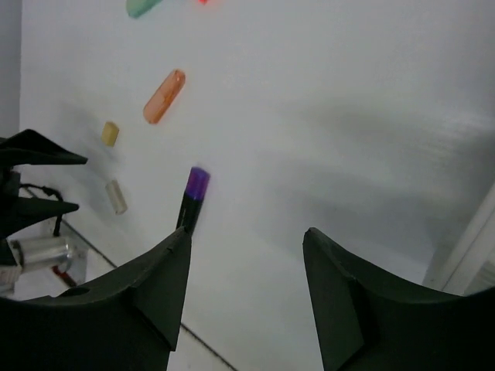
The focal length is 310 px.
How far forward must the end effector still travel before its fingertips come level with the beige eraser seen at (x=110, y=131) in millimeters? Use a full sentence.
The approach depth from the fingertips to the beige eraser seen at (x=110, y=131) is about 296 millimetres.
Distance of the orange highlighter from the lens in millimeters? Use a full sentence.
In this image, the depth of the orange highlighter is roughly 400 millimetres.
So is the beige eraser seen at (x=110, y=131) left of the fingers, or right of them? Use a full sentence.
In the photo, the beige eraser seen at (x=110, y=131) is found to the left of the gripper.
Operator check: the orange highlighter left or right of TCP? Use a full sentence.
With respect to the fingers, the orange highlighter is located on the left.
